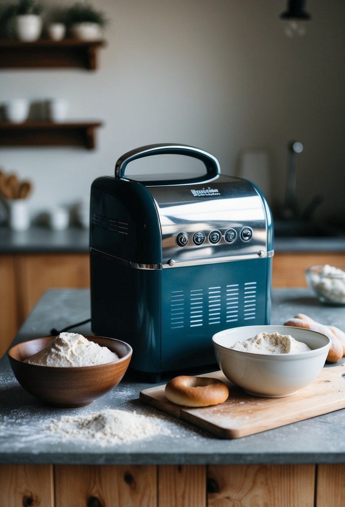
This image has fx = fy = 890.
How much length does the bagel seen at (196, 391) have? A rough figure will do.
Answer: 0.1 meters
What's nearer the camera in this picture, the flour pile on counter seen at (108, 427) or the bread maker seen at (177, 259)?
(a) the bread maker
(b) the flour pile on counter
Answer: b
What's the actual width across the bread maker seen at (177, 259)?
(a) 0.6 meters
(b) 0.3 meters
(c) 2.4 meters
(d) 1.2 meters
Answer: b
